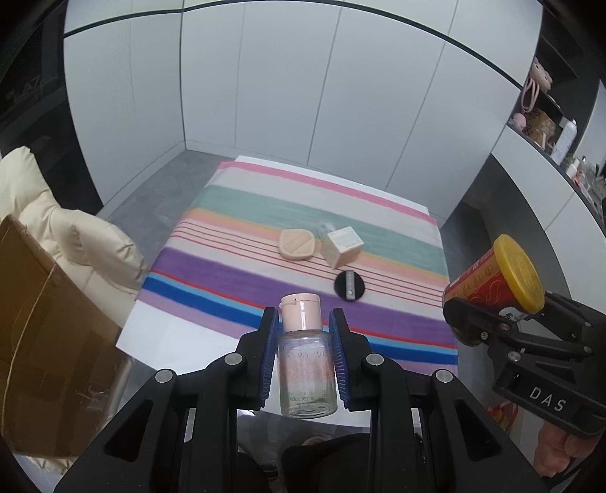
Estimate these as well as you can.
[request] How far is point (281, 264) from where the picture was taken?
[reply] About 395 millimeters
[request] Please estimate how far point (138, 313) lies from point (480, 376).
[reply] About 1294 millimeters
[request] Could you check which is nearer to the camera, point (138, 313) or point (282, 121)?
[reply] Point (138, 313)
[request] Point (480, 376): less than 2000 millimeters from camera? Reply YES or NO.
[reply] YES
[request] Along the viewing direction, how far away is point (464, 184)?
[reply] About 1016 millimeters
[request] Tell me how far it is between point (281, 264) and point (354, 159).
[reply] About 995 millimeters
[request] how far away is point (354, 159) from the camera in this shot
[reply] About 1167 millimeters
[request] So how far away from us is point (314, 107) in this picture?
[reply] About 1003 millimeters
